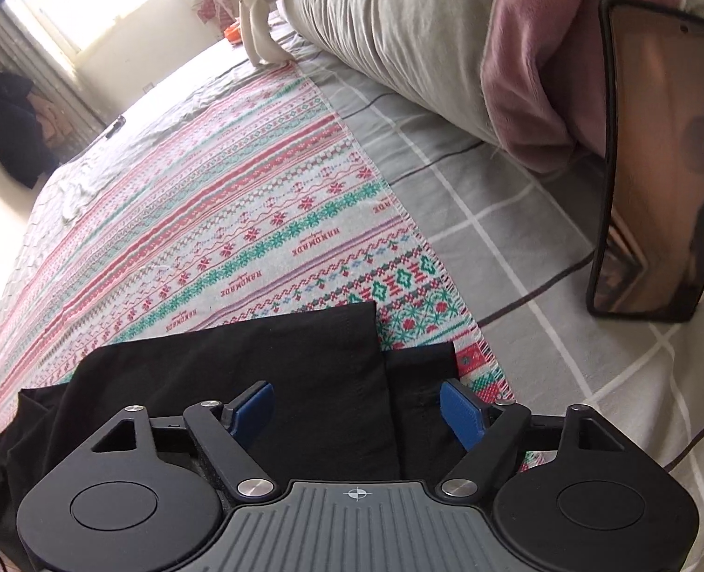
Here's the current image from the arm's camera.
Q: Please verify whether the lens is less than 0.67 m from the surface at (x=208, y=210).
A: Yes.
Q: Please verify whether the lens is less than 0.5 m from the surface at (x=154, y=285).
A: Yes.
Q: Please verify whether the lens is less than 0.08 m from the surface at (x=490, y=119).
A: No.
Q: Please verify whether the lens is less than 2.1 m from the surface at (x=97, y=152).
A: Yes.
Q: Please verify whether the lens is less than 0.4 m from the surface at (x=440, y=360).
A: Yes.
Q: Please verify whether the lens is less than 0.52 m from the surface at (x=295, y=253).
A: Yes.
